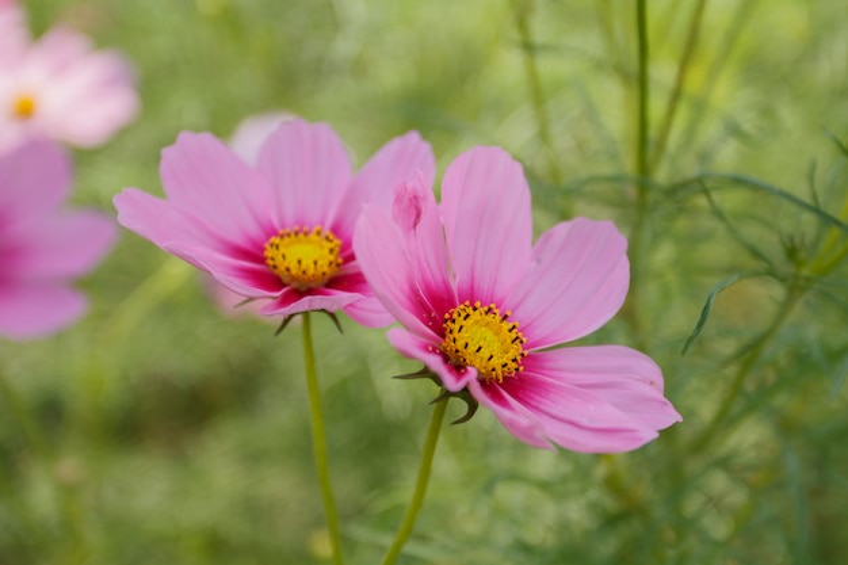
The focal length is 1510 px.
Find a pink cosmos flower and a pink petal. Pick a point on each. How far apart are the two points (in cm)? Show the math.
Pink cosmos flower: at (514, 308), depth ≈ 29.0 cm
Pink petal: at (583, 400), depth ≈ 26.5 cm
Difference across the image ≈ 1.9 cm
Depth difference = 29.0 − 26.5 = 2.5 cm
Distance = √(difference across the image² + depth difference²) = √(1.9² + 2.5²) = 3.1 cm
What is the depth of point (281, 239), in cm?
30.0
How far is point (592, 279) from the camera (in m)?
0.283
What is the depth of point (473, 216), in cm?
28.4
